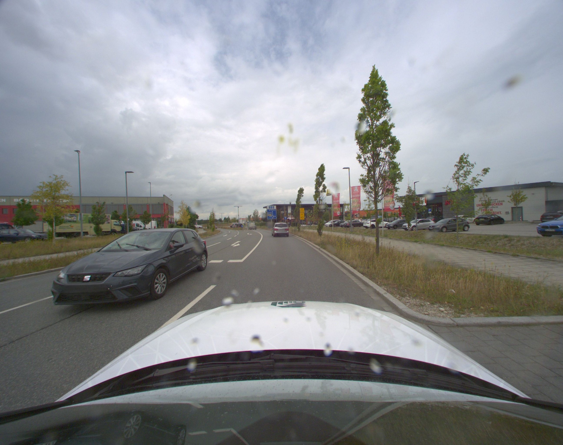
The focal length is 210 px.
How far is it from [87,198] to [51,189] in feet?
227

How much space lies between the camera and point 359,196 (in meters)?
29.7

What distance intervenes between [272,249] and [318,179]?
31.1ft

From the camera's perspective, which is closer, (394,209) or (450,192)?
(450,192)

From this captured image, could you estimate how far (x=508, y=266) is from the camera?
19.0 feet

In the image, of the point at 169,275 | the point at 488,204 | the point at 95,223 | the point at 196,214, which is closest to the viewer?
the point at 169,275

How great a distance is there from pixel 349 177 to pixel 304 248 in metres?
14.0

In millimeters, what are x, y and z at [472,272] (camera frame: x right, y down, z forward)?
(4672, 1254, 5263)

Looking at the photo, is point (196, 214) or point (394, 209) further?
point (196, 214)

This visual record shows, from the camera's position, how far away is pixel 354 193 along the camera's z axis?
30.1 m

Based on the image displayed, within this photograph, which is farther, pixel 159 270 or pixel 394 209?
pixel 394 209

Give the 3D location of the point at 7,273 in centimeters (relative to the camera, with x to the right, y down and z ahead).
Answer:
(-991, 184, 751)

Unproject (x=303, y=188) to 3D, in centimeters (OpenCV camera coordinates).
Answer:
(257, -458, 2975)

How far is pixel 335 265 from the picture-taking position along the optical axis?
737 cm

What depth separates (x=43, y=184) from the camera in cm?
1526

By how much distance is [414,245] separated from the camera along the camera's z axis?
36.0 feet

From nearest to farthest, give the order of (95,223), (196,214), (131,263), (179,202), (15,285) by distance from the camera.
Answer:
(131,263)
(15,285)
(95,223)
(179,202)
(196,214)

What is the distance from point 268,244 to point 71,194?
620 inches

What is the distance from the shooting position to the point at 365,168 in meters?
7.78

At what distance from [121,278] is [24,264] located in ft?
33.1

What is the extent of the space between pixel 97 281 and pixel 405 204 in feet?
76.8

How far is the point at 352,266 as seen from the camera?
664 cm

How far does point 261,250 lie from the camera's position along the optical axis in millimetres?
11651
